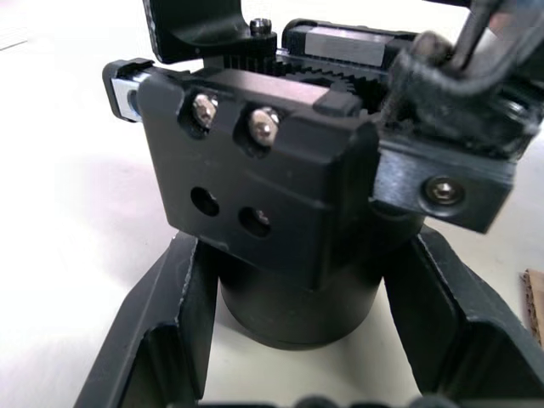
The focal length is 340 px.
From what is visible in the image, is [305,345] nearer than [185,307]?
No

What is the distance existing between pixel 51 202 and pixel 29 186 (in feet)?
0.047

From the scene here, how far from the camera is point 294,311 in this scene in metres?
0.073

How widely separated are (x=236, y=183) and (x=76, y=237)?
0.274ft

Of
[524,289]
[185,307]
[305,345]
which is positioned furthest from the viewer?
[524,289]

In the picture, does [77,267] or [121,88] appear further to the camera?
[77,267]

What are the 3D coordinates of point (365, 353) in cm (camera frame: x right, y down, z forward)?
(2.5, 4.1, 9.0)

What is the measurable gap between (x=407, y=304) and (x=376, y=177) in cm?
3.5

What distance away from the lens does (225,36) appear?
7.1cm

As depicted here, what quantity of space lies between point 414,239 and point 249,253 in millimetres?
36

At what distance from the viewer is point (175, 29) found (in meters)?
0.064

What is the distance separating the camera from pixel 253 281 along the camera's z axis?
2.83 inches

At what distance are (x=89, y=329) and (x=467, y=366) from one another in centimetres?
8.8

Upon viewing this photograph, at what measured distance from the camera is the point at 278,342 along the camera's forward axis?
0.276ft

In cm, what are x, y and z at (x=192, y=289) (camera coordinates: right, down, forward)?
(-1.5, 1.7, 6.3)

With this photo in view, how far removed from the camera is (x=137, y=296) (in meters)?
0.062

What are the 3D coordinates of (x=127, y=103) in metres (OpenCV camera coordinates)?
(-0.030, -0.020, 0.069)

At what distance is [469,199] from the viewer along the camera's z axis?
0.163 ft

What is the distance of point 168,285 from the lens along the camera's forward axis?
0.062 metres

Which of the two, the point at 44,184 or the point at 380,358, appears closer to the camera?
the point at 380,358

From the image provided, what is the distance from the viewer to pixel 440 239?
71mm

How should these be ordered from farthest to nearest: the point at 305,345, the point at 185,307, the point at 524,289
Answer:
the point at 524,289 > the point at 305,345 > the point at 185,307

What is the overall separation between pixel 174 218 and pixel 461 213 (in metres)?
0.049
